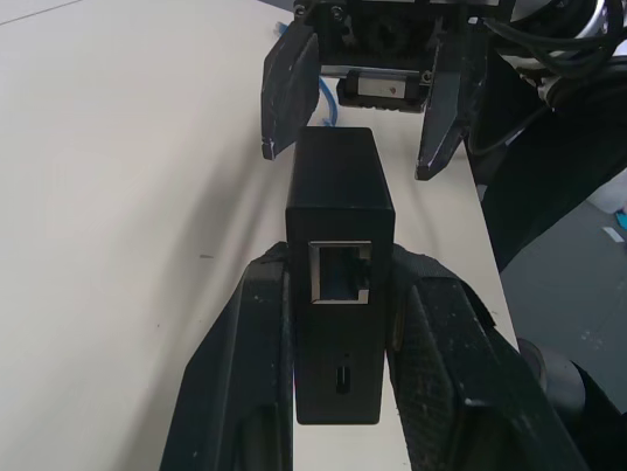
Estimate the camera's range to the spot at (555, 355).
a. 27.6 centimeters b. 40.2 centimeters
b
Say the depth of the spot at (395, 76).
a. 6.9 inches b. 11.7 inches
a
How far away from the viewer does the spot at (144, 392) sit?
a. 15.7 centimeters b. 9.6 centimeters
a
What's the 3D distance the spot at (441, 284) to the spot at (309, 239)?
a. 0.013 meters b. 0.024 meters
b
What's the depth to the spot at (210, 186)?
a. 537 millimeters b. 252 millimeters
b
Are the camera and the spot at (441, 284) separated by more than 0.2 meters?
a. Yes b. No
b
